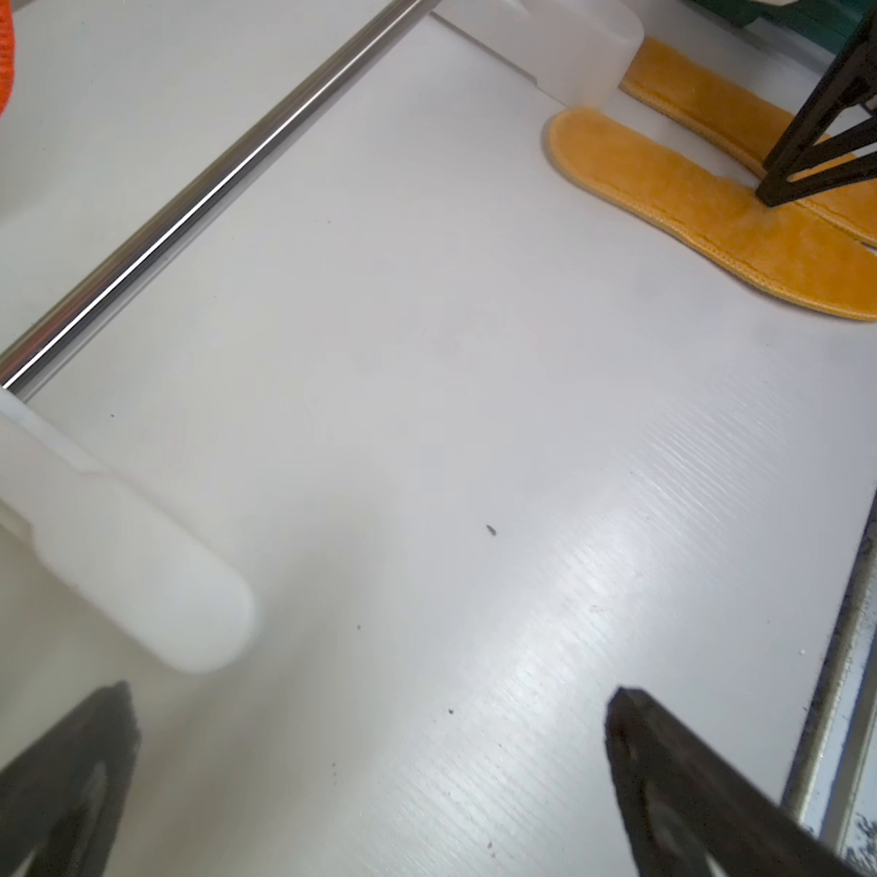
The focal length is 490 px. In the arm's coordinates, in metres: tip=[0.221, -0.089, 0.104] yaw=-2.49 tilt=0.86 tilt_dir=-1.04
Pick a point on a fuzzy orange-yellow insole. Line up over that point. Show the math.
Fuzzy orange-yellow insole: pixel (780, 248)
Spot straight below the gripper: (336, 679)
Offset right in the image ≈ 0.266 m
Offset up in the image ≈ 0.221 m
Image right, in the arm's axes = (cos(yaw), sin(yaw)) = (cos(-2.49), sin(-2.49)) = (-0.795, -0.606)
Image up, in the arm's axes = (-sin(yaw), cos(yaw)) = (0.606, -0.795)
Move = offset right × image right + offset up × image up = 0.266 × (-0.795, -0.606) + 0.221 × (0.606, -0.795) = (-0.078, -0.337) m
Target = tip + move = (0.221, -0.089) + (-0.078, -0.337) = (0.143, -0.426) m
Distance to move = √((-0.078)² + (-0.337)²) = 0.346 m
Already lined up (within 0.02 m)? 0.346 ≥ 0.02, so no
